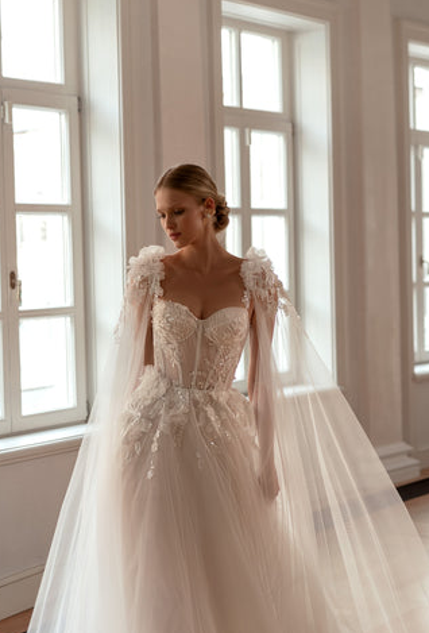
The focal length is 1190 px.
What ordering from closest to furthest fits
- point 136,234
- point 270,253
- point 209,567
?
point 209,567, point 136,234, point 270,253

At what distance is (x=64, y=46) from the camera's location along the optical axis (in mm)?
5267

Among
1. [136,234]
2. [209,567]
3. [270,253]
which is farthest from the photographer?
[270,253]

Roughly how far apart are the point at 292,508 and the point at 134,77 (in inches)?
105

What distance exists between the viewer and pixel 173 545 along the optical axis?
2952mm

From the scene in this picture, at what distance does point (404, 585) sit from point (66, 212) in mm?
2630

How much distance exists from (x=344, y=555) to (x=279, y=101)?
12.9ft

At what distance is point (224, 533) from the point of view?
2.97 metres

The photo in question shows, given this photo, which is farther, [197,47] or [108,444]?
[197,47]

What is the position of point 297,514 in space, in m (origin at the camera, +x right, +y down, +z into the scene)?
(0.23, 0.54, 3.23)

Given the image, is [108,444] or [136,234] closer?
[108,444]

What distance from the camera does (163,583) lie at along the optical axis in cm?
292

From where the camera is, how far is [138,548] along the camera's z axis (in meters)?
2.98

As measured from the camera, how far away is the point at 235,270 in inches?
125

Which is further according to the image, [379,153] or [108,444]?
[379,153]

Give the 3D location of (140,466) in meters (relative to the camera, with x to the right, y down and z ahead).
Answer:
(-0.19, 0.39, 3.06)

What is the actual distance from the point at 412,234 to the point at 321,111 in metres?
1.26

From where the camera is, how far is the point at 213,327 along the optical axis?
311cm

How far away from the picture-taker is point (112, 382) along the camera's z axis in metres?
3.25

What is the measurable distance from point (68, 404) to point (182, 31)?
5.92 feet

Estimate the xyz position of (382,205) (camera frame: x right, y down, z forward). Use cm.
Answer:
(100, -66, 716)

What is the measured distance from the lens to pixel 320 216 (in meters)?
6.81

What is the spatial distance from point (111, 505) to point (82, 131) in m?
2.63
